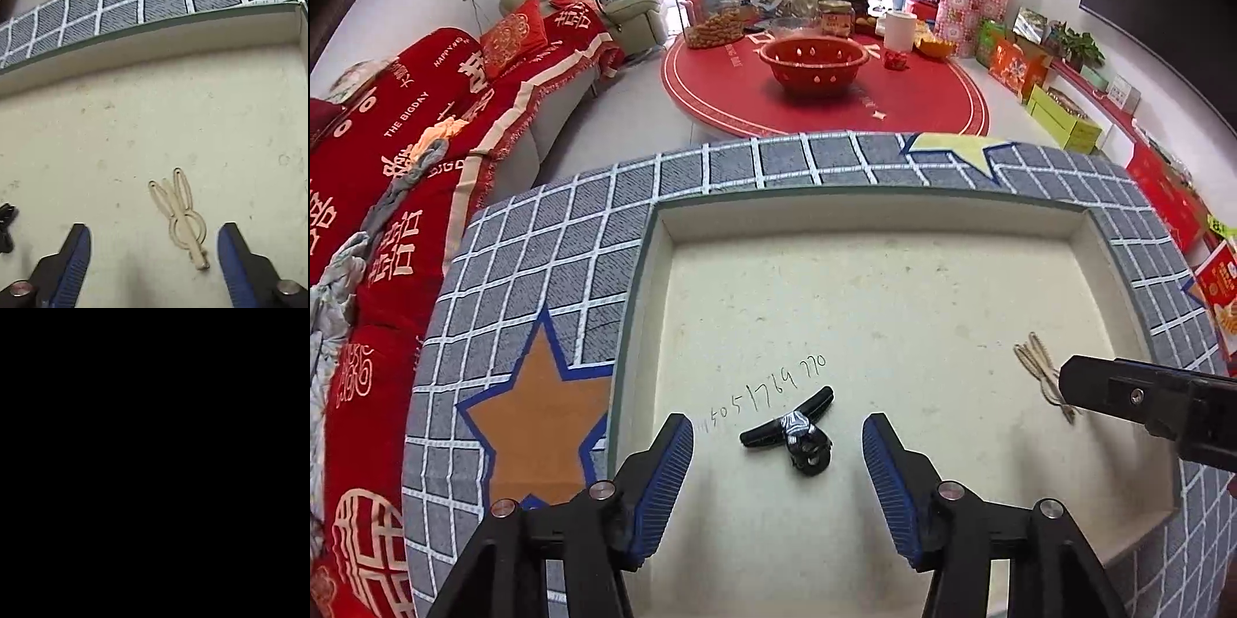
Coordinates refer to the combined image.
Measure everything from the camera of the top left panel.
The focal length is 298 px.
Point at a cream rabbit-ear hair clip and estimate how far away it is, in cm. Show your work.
Position in the image: (183, 218)
Endpoints: (164, 178), (206, 270)
Span in the image = sqrt((206 - 164)**2 + (270 - 178)**2) = 101 px
True span ~ 5.5 cm
Distance = focal length * true span / span in the image = 298 * 5.5 / 101 = 16.2 cm
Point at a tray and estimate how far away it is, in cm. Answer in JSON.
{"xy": [113, 117], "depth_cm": 18.8}
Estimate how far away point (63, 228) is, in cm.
18.1
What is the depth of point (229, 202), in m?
0.149
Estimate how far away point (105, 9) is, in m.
0.229
